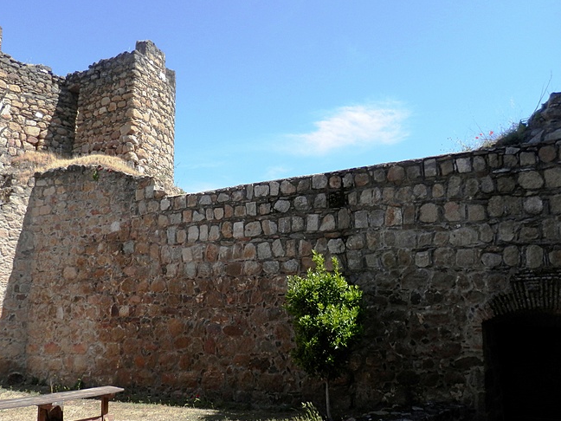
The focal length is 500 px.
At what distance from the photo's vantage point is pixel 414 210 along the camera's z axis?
22.0ft

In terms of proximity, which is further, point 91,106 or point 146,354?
point 91,106

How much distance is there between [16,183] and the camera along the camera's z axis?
9882 millimetres

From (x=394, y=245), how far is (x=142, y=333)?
4.43m

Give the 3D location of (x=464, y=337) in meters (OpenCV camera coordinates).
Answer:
(2.27, 1.57, 6.17)

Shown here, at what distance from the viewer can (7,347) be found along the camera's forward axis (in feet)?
29.8

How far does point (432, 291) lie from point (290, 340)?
209cm

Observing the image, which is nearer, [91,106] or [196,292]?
[196,292]

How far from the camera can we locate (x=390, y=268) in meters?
6.73

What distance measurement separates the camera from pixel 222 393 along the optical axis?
7439 mm

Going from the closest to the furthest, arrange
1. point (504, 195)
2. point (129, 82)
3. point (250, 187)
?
point (504, 195) < point (250, 187) < point (129, 82)

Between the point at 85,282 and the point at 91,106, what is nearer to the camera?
the point at 85,282

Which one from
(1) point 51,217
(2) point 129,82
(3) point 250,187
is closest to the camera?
(3) point 250,187

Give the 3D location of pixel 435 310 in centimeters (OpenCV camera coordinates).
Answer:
(198, 128, 638)

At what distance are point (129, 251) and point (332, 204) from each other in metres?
3.81

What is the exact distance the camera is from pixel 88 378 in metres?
8.54

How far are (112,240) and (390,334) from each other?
517cm

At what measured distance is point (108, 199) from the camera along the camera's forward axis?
9134 mm

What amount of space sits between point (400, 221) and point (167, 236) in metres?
3.92

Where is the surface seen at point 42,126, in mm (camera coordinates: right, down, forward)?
(-5902, -2092, 12378)

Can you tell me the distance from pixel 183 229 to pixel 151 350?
205cm

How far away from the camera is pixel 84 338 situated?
878 cm

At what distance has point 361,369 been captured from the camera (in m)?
6.64
